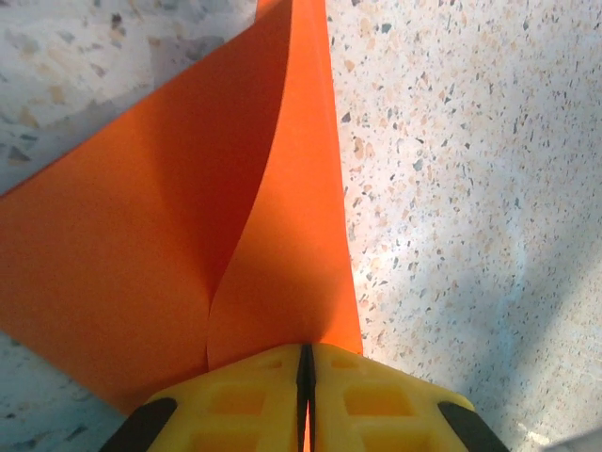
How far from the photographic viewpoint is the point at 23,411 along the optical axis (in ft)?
0.20

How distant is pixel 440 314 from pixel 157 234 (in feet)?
0.35

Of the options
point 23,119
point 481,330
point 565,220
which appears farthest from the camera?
point 565,220

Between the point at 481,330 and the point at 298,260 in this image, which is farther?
the point at 481,330

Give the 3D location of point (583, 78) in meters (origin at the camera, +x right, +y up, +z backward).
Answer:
(0.138, 0.071, -0.176)

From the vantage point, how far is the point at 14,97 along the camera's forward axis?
0.05m

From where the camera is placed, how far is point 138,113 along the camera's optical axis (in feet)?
0.20

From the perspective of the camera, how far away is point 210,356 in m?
0.08

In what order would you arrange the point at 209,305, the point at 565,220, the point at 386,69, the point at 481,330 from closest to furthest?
the point at 209,305, the point at 386,69, the point at 481,330, the point at 565,220

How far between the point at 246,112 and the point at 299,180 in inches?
0.74

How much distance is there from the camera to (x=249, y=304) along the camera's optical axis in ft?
0.26

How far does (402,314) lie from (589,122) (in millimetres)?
162

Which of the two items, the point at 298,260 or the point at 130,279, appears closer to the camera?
the point at 130,279

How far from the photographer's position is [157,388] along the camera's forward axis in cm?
7.1

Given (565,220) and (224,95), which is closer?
(224,95)

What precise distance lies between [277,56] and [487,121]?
0.298 ft

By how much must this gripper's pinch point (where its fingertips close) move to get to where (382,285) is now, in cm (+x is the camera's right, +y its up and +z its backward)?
(2.3, 1.6, -1.7)

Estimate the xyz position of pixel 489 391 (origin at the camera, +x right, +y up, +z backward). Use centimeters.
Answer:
(8.9, -7.8, -17.1)

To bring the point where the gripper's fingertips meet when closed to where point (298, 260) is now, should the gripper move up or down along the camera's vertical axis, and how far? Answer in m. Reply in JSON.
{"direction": "up", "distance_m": 0.026}

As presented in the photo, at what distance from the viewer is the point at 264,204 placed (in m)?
0.08

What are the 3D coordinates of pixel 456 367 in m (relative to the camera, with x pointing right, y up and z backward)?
(0.063, -0.058, -0.147)

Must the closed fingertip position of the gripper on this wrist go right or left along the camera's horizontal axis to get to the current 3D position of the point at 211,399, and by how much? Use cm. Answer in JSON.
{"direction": "left", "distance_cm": 1.7}

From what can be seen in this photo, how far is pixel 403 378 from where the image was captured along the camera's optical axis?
0.229 ft

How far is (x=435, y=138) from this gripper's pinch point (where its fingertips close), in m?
0.08

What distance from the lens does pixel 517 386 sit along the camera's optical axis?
19.2 centimetres
